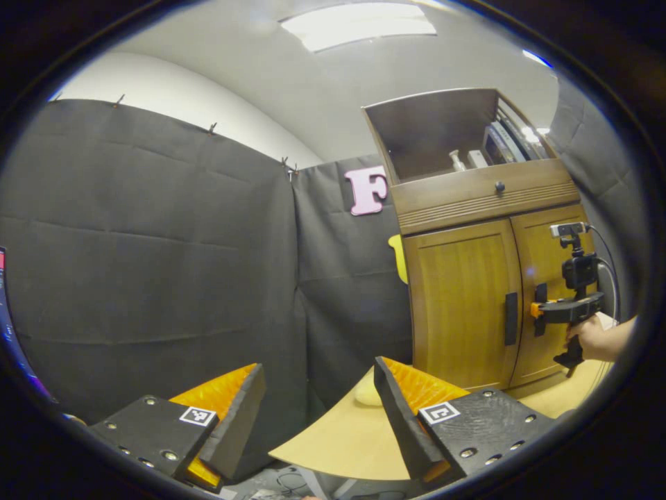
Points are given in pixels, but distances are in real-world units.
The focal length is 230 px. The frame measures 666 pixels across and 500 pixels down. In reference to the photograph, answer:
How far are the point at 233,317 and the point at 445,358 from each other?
624 mm

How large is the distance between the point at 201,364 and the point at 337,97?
1.233m

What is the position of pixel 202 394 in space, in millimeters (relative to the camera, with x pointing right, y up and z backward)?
(-69, -89, -80)

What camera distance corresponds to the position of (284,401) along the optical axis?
70.1cm

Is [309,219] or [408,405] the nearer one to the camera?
[408,405]

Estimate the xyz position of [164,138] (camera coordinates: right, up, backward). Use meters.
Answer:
(-0.529, 0.417, -0.473)

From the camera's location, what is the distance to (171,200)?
50.9 cm

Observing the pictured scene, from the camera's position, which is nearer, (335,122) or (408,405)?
(408,405)

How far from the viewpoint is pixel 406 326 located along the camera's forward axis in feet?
2.525

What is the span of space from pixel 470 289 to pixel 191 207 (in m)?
0.763

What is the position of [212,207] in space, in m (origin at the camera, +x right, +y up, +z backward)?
(-0.393, 0.163, -0.642)

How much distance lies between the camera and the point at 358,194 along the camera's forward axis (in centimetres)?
89.5

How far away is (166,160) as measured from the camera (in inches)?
19.23

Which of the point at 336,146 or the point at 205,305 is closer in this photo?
the point at 205,305

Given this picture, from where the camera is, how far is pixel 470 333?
34.5 cm

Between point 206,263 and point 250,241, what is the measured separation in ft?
0.676

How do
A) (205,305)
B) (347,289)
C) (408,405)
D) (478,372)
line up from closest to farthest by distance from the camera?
(408,405)
(478,372)
(205,305)
(347,289)

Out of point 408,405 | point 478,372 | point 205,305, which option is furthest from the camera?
point 205,305

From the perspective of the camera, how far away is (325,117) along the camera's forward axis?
34.10 inches

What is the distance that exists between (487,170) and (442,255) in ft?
0.783

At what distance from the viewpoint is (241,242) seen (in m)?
0.732

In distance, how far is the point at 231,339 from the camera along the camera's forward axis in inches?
24.08

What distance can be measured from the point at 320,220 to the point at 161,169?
66.2 cm
